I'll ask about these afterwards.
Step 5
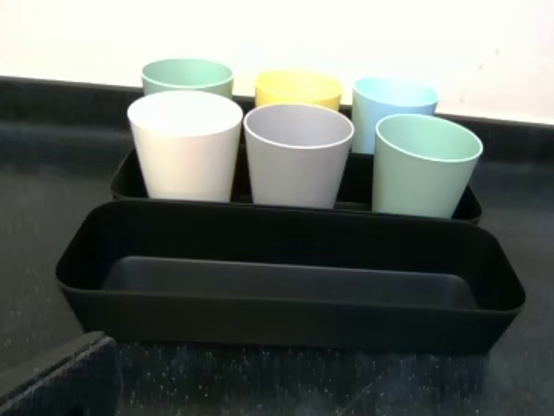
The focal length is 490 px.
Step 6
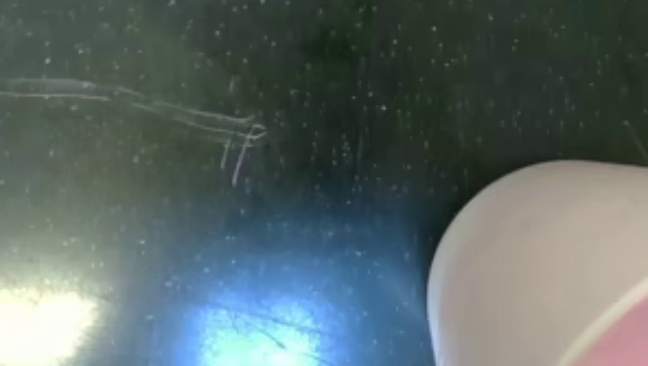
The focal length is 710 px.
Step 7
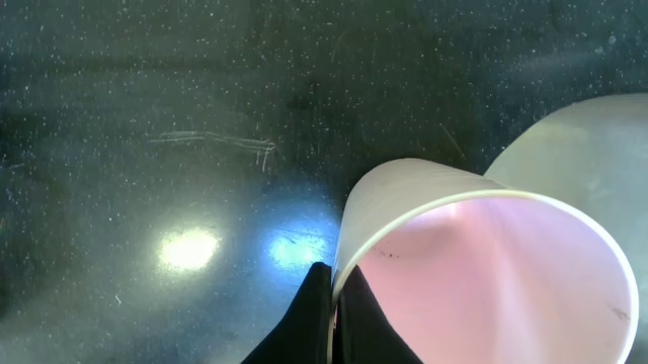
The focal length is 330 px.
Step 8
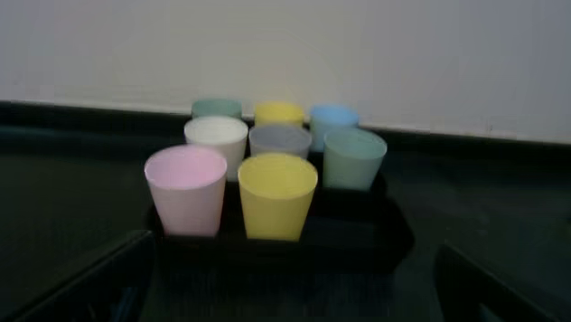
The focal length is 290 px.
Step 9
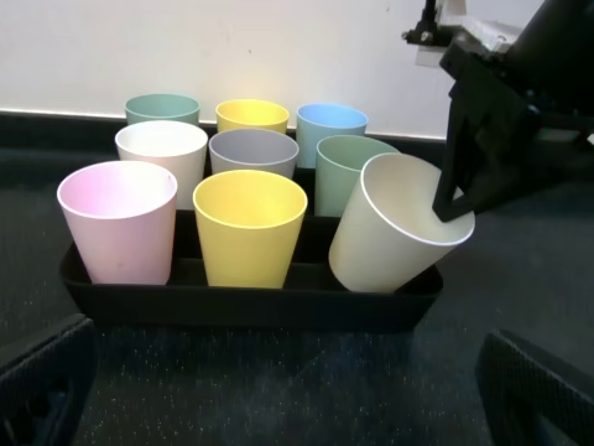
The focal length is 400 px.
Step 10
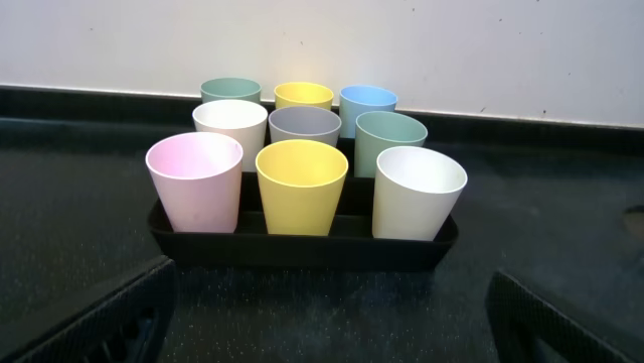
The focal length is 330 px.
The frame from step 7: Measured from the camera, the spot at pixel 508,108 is 152 mm away.
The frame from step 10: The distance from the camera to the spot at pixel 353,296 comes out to 264 mm.
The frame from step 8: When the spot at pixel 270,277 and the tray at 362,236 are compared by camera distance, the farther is the tray at 362,236.
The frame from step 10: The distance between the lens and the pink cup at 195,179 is 237 mm.
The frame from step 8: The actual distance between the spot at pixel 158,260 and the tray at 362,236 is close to 218 mm.
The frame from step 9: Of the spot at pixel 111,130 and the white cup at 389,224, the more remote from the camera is the spot at pixel 111,130.
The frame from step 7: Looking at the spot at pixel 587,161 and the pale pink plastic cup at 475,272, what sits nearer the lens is the pale pink plastic cup at 475,272.
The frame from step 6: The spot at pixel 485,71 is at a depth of 144 mm.
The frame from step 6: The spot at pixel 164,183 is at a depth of 141 mm.
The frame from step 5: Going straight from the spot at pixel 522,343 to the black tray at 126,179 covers 286 mm.
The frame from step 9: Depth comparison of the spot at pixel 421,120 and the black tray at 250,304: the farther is the spot at pixel 421,120.
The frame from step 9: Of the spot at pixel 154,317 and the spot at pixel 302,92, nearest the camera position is the spot at pixel 154,317.
